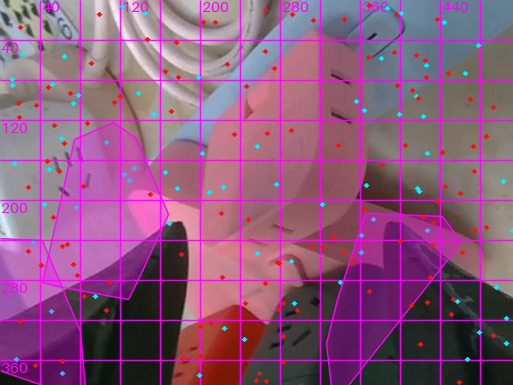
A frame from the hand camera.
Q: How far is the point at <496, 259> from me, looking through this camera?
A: 0.200 metres
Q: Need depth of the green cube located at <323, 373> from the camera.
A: 0.157 metres
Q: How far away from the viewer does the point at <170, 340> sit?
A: 0.128 metres
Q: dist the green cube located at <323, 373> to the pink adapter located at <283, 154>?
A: 0.062 metres
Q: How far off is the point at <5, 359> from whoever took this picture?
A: 0.066 metres
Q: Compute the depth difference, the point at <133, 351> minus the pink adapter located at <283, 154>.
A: -0.048 metres
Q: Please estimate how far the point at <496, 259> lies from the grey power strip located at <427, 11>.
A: 0.100 metres
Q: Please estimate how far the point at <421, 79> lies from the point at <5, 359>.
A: 0.130 metres
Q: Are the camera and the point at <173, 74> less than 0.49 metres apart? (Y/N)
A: Y
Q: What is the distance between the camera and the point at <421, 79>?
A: 0.158 metres
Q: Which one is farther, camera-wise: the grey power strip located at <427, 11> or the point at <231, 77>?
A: the point at <231, 77>
